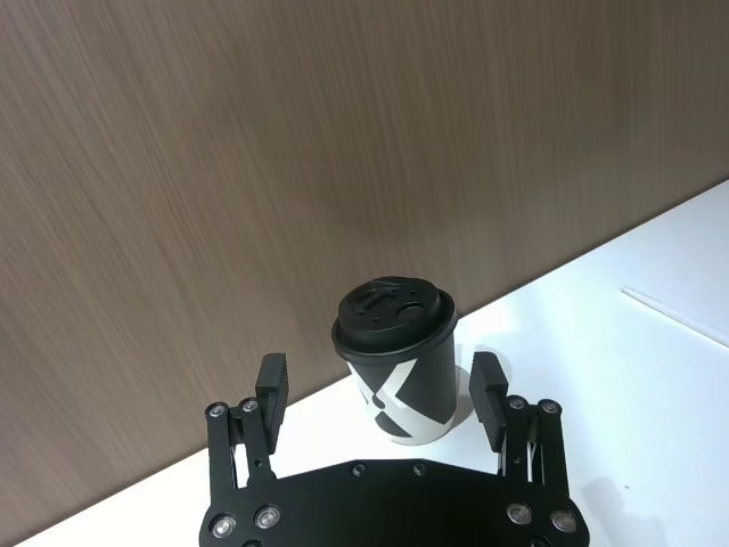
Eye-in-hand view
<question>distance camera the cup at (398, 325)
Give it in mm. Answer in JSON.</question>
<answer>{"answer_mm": 286}</answer>
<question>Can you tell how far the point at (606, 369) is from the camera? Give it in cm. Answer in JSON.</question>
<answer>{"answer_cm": 35.3}</answer>
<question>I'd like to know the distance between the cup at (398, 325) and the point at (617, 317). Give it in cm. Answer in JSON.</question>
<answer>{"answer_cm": 24.3}</answer>
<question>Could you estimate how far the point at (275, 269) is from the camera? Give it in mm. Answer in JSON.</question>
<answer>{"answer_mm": 375}</answer>
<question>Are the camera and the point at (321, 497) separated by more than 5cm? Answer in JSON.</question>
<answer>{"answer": true}</answer>
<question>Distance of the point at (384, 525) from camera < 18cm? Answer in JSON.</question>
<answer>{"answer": true}</answer>
